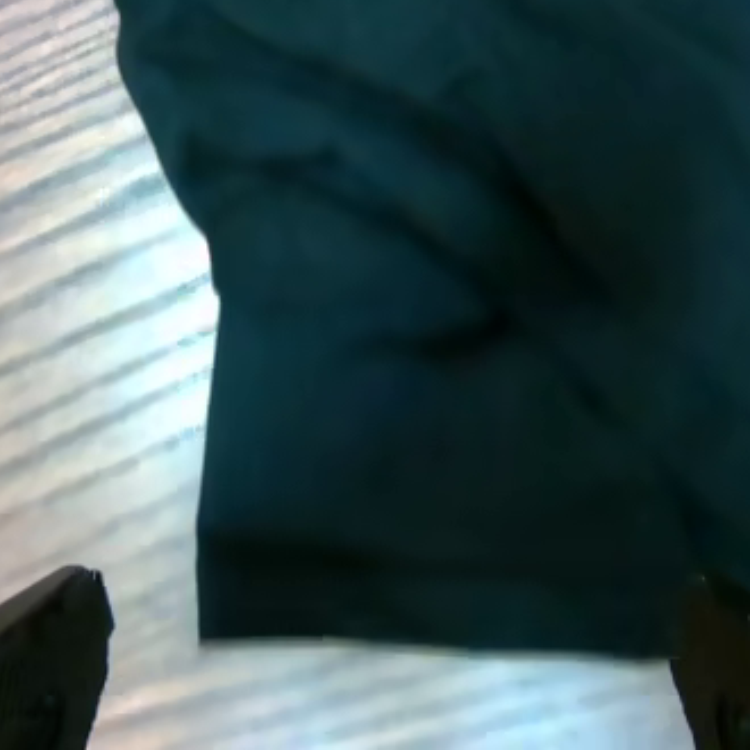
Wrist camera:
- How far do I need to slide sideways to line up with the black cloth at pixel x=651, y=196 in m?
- 0.054 meters right.
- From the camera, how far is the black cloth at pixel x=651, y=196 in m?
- 0.154 meters.
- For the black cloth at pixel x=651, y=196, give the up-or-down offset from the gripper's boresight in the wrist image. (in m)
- 0.034 meters up.
